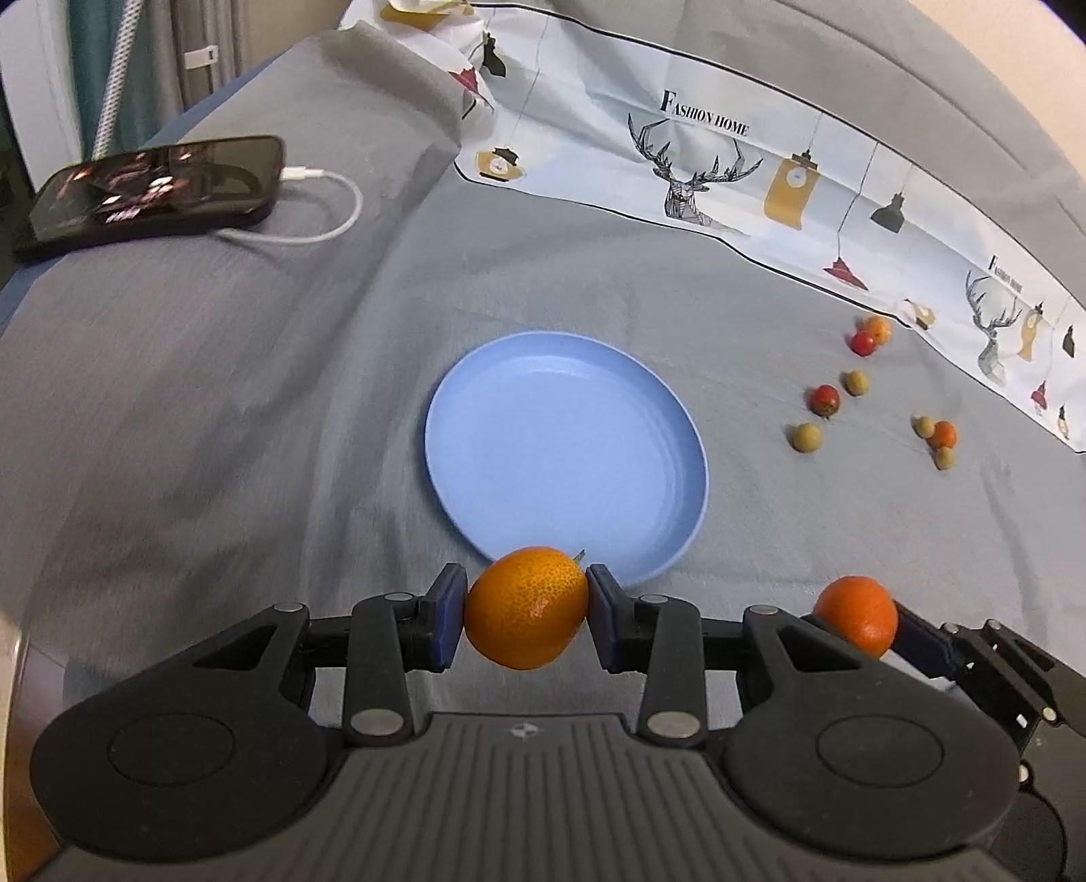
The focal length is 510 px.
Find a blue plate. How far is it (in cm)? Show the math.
Pixel: (556, 442)
Endpoints: (426, 425), (708, 482)
Apparent size = √((708 − 426)² + (482 − 425)²) = 288 px
Physical size ≈ 19.3 cm
Depth = focal length × physical size ÷ apparent size = 510 × 19.3 ÷ 288 = 34.2 cm
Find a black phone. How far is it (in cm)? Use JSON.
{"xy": [201, 185], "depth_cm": 18.4}
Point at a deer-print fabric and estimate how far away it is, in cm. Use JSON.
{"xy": [601, 117], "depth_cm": 51.2}
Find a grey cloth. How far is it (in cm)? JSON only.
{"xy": [216, 412], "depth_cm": 19.1}
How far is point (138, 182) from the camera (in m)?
0.17
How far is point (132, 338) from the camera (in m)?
0.16
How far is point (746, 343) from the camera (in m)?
0.45
